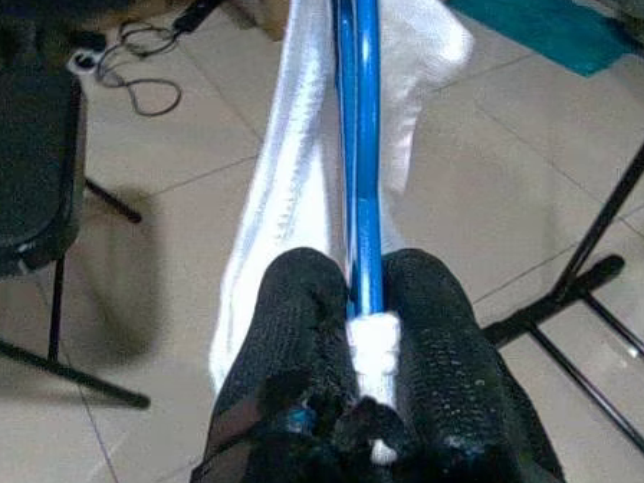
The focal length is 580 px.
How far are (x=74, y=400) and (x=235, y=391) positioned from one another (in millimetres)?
1001

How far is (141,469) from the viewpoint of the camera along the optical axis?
879 mm

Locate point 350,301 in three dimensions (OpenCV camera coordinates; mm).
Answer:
(4, 8, 81)

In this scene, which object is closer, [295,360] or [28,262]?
[295,360]

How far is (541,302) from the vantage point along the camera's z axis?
40.36 inches

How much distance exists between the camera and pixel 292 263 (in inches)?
3.32

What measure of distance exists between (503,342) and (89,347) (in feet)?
2.354

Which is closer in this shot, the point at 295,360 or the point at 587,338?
the point at 295,360

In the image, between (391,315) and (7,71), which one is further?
(7,71)

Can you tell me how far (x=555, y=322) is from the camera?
3.377 ft

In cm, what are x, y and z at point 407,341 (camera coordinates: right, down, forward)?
(1.1, 1.3, 7.5)

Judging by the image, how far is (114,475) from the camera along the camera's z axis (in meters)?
0.877

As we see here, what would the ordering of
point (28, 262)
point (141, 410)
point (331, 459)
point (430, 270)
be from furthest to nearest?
1. point (141, 410)
2. point (28, 262)
3. point (430, 270)
4. point (331, 459)

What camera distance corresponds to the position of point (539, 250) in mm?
1135

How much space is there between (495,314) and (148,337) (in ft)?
2.030

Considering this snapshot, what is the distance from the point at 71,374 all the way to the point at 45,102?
15.73 inches

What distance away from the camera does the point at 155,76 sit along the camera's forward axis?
1.446 metres

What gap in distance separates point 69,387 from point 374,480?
1020 mm

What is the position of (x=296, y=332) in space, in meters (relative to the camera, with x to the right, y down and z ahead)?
(-0.003, 0.011, 0.070)

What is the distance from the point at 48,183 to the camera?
73.5cm

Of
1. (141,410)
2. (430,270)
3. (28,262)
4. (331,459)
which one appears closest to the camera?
(331,459)

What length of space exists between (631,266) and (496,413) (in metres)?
1.208

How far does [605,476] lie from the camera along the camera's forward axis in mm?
867
